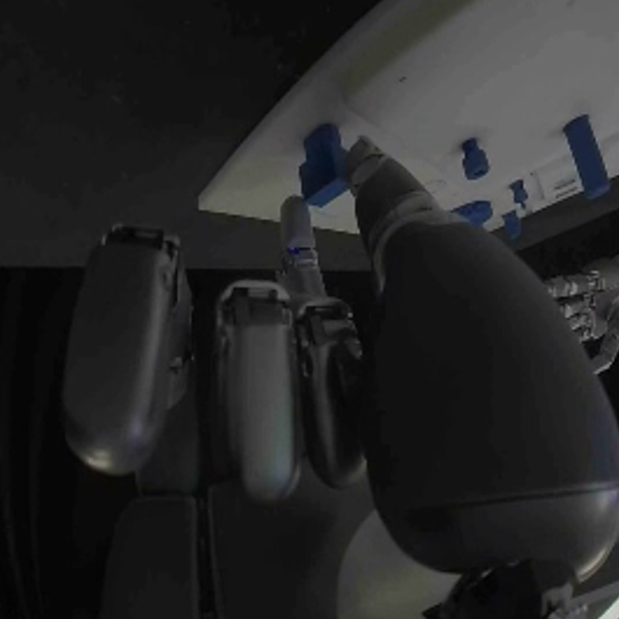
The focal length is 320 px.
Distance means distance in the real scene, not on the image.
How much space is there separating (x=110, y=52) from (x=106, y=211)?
10.5 cm

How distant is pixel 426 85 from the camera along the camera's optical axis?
0.313 ft

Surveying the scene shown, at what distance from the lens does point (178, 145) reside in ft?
0.45

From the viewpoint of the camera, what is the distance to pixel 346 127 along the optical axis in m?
0.14

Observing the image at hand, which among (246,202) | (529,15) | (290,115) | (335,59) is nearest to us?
(529,15)

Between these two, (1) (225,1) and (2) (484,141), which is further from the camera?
(2) (484,141)

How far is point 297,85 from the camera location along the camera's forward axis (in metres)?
0.12

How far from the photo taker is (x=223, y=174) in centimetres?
16.1

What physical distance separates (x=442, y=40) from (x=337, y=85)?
4.7cm

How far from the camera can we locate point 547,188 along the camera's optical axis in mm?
234

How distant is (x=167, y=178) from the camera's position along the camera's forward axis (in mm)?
159

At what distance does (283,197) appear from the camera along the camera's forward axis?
0.627ft

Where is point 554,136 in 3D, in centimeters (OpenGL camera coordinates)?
(14.4, 8.1, -13.6)

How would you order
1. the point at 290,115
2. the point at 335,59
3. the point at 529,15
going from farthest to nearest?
the point at 290,115 > the point at 335,59 > the point at 529,15

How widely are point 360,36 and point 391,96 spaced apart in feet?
0.07

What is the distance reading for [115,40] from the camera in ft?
0.26

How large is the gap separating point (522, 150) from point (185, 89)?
18.4 cm

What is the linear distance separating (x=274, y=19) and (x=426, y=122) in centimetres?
7.1

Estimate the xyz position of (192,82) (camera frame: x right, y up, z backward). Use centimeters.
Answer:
(-4.8, 6.8, -10.6)

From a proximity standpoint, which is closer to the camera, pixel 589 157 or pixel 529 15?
pixel 529 15

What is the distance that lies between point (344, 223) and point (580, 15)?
0.654 feet

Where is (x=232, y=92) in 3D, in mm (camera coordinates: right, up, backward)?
(-34, 70, -115)

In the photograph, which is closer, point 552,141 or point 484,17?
point 484,17
